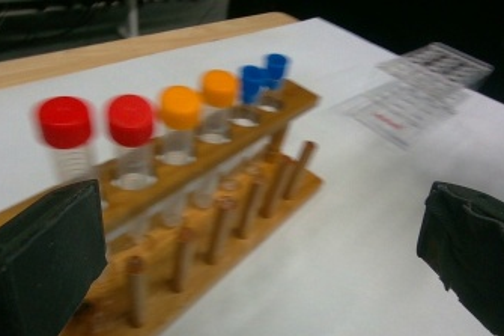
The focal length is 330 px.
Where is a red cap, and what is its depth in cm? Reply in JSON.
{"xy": [62, 112], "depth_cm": 11.4}
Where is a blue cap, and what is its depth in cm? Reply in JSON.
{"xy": [253, 74], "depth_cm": 19.2}
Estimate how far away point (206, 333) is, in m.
0.20
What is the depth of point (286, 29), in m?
0.60
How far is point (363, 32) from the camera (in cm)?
111.6
